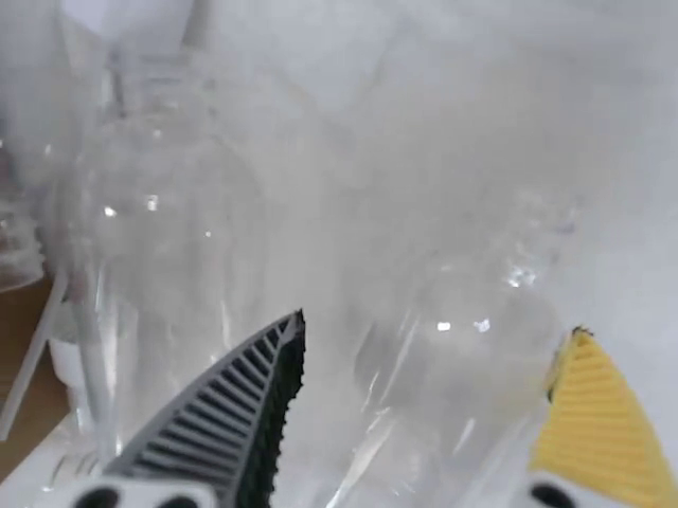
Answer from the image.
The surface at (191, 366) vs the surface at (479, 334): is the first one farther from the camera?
Yes.
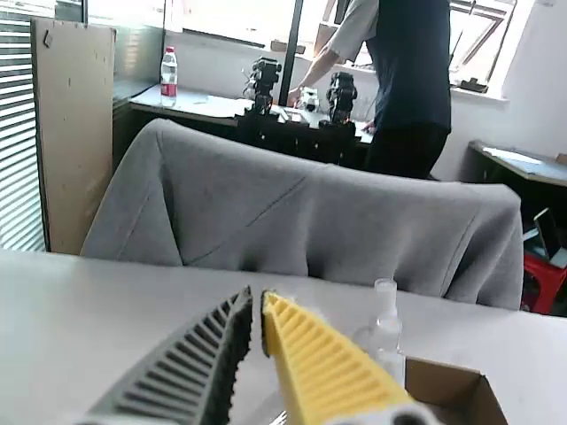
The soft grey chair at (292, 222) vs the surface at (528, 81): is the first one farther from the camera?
No.
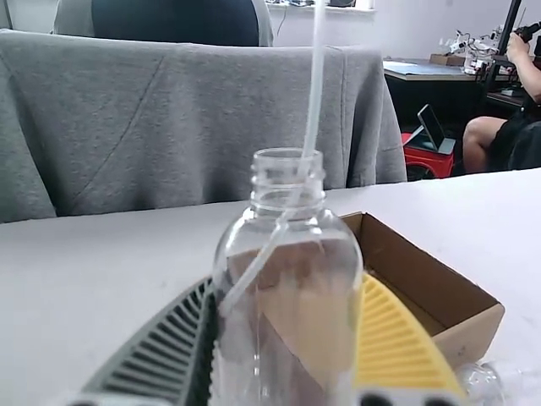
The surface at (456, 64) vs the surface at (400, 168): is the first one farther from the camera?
Yes.
